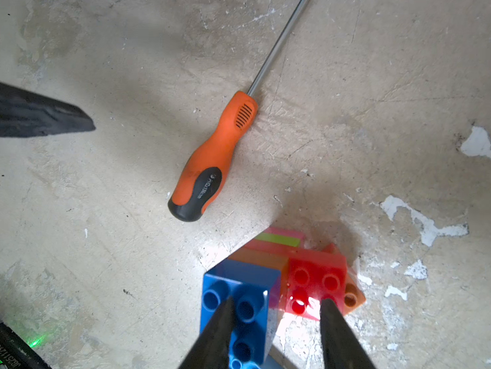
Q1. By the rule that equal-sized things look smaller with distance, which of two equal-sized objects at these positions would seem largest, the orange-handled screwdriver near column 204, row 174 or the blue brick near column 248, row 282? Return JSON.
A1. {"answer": "the blue brick"}

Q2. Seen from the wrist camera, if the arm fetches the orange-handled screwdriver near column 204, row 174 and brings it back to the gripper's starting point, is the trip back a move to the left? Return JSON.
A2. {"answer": "no"}

